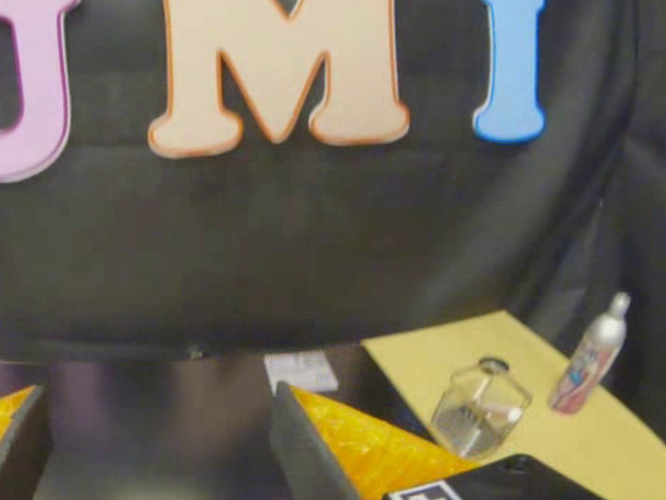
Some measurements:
depth to the black cloth wall at (159, 238) (centimeters)	56.7
greater camera distance (pixel (228, 34), pixel (134, 327))	pixel (134, 327)
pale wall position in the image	Can't see any pale wall
